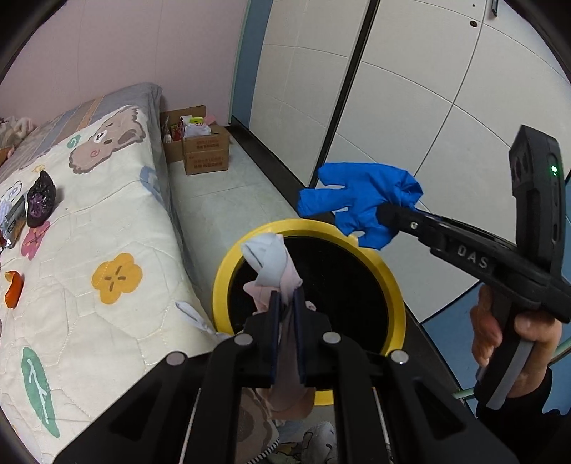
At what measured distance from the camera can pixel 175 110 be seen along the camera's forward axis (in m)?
1.28

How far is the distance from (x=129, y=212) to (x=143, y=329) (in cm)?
15.7

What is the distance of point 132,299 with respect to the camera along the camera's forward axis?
6.69 inches

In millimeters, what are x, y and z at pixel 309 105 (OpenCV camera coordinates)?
(103, -603, 827)

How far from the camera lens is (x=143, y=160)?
28.3cm

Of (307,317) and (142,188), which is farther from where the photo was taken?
(142,188)

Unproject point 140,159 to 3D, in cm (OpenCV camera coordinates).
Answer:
(-23.7, -13.7, 28.1)

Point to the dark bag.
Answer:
(41,198)

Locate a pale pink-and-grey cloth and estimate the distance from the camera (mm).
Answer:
(271,264), 145 mm

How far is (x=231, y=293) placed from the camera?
26.5 centimetres

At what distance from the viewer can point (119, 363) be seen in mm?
128

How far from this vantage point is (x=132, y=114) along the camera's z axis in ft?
1.03

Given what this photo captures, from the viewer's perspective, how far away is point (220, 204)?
1.13m

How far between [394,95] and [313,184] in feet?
1.84

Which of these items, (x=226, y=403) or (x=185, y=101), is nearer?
(x=226, y=403)

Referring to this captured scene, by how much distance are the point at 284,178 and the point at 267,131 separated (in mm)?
315

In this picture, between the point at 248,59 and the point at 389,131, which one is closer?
the point at 389,131

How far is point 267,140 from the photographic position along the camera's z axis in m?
1.22

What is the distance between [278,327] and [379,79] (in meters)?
0.77
